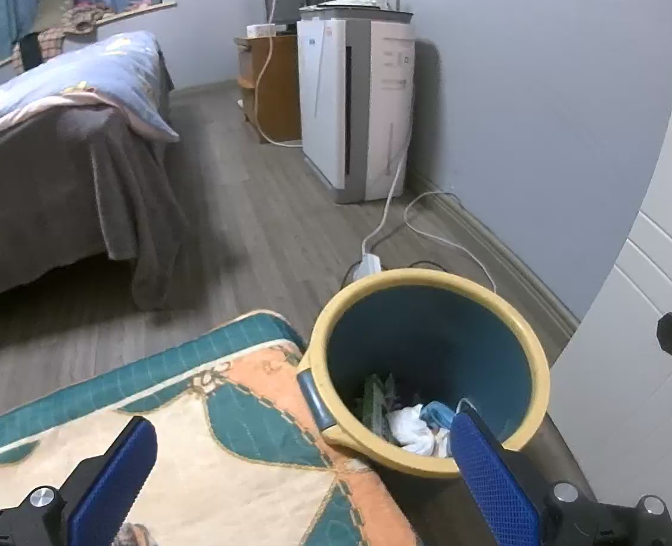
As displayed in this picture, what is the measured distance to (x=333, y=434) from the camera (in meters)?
0.288

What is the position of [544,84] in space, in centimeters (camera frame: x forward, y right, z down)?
(58.6, 42.6, -39.3)

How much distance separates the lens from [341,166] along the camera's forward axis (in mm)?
1050

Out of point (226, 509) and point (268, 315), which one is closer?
point (226, 509)

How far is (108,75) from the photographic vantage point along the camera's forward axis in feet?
1.966

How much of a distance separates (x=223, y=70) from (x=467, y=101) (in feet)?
8.467

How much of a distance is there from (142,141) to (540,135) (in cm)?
83.6

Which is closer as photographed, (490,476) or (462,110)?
(490,476)

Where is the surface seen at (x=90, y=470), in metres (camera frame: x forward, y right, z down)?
(0.065, -0.060, 0.047)

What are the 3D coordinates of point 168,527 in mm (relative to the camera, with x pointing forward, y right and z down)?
(232, -141, 214)

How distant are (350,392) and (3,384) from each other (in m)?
0.782

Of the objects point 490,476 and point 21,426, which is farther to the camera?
point 21,426

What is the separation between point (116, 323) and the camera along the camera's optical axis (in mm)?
712

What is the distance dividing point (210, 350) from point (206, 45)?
3.040m

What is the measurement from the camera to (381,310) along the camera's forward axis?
452mm

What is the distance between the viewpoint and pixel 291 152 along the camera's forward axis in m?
1.462

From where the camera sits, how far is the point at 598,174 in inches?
21.02

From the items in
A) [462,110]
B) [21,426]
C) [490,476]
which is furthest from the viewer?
[462,110]

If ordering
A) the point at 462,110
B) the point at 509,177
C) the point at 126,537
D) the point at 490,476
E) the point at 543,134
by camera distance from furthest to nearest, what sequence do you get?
the point at 462,110 > the point at 509,177 > the point at 543,134 > the point at 126,537 > the point at 490,476

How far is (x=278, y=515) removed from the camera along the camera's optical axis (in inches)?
9.76

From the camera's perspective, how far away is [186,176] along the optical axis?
130.8 cm

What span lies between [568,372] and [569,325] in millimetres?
198

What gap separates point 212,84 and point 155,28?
743 mm
